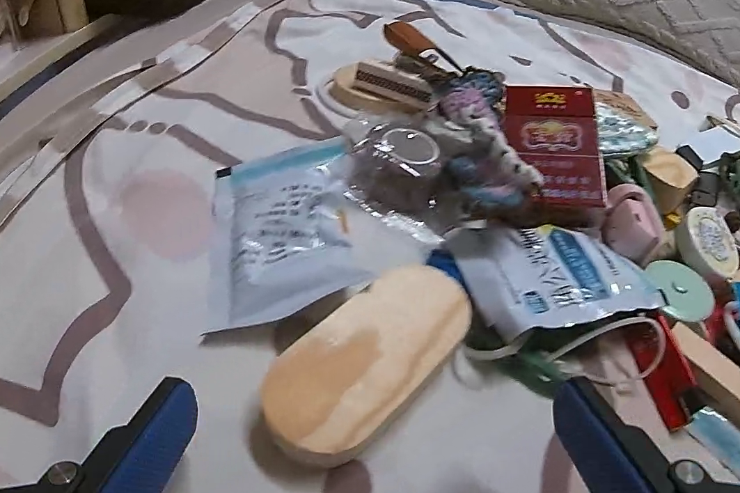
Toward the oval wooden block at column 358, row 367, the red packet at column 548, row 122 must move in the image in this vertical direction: down.
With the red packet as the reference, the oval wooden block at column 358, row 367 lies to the left in the picture.
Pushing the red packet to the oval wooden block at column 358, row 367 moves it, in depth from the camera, closer
